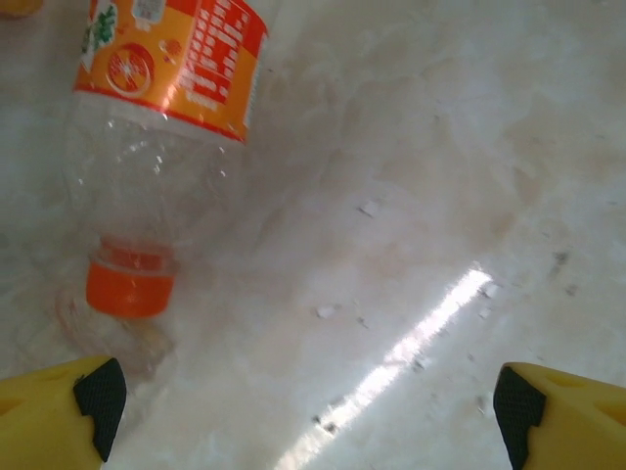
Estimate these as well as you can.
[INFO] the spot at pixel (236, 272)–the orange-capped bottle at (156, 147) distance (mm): 71
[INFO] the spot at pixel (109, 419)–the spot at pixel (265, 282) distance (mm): 92
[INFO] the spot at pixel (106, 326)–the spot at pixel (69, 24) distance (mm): 127
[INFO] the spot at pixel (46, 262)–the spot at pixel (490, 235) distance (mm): 200
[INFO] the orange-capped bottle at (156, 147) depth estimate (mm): 117
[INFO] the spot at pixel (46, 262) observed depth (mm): 161
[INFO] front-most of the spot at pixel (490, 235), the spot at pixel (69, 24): spot at pixel (69, 24)
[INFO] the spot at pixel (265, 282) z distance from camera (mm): 173
